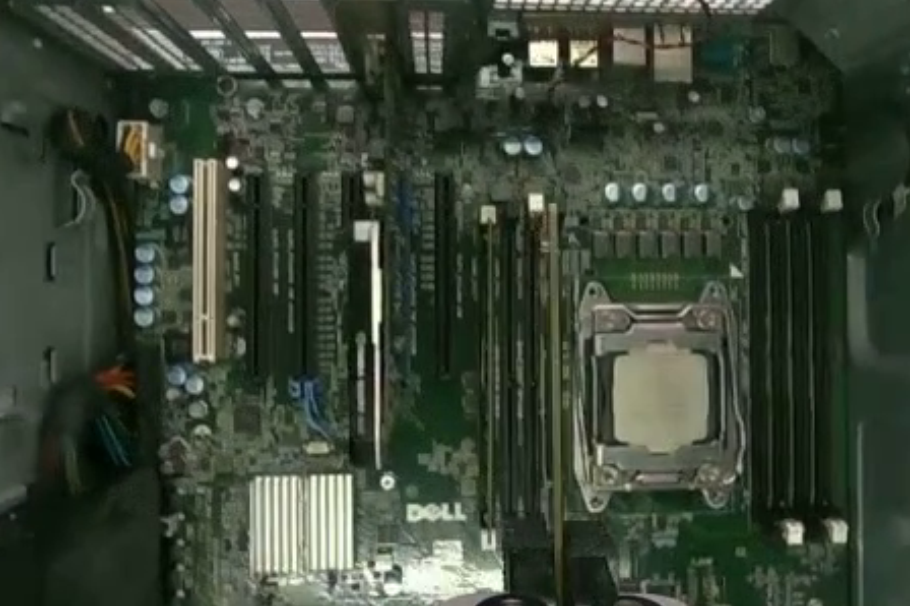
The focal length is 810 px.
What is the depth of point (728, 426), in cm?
36.5
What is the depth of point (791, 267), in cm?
37.1
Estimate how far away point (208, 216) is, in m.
0.339
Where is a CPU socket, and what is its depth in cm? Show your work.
Location: (657, 409)
Edge pixels: (660, 304), (660, 491)
Apparent span = 491 - 304 = 187 px
Real span ≈ 8.3 cm
Depth = focal length * real span / apparent span = 810 * 8.3 / 187 = 36.0 cm
